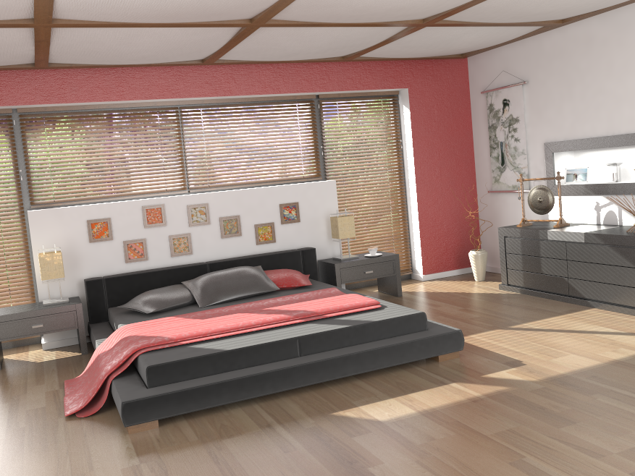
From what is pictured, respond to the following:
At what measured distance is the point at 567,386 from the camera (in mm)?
3578

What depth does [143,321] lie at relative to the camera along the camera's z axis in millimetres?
4658

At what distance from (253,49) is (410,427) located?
3359 mm

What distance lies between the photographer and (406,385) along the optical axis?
12.5 ft

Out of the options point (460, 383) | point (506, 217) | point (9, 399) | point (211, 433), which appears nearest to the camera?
point (211, 433)

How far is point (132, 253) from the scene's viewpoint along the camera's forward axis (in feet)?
18.8

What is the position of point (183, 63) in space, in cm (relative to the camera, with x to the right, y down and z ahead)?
(-118, -155, 562)

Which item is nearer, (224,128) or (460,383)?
(460,383)

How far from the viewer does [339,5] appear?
13.3 ft

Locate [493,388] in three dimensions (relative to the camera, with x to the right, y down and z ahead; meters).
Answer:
(0.98, 0.84, 3.64)

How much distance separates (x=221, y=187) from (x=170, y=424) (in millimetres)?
3169

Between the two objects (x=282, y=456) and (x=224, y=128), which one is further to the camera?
(x=224, y=128)

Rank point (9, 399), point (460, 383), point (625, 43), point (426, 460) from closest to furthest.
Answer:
point (426, 460), point (460, 383), point (9, 399), point (625, 43)

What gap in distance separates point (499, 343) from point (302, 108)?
3.30m

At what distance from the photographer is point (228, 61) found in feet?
19.0

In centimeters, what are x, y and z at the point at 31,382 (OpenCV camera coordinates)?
(-204, 103, 454)

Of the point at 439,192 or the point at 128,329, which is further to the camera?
the point at 439,192

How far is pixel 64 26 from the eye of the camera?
3.98 metres

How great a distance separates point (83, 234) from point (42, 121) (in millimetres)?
1112

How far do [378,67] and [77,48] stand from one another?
3.25m

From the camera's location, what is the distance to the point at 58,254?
520cm

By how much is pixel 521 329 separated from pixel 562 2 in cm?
236

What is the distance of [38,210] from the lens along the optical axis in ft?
17.7
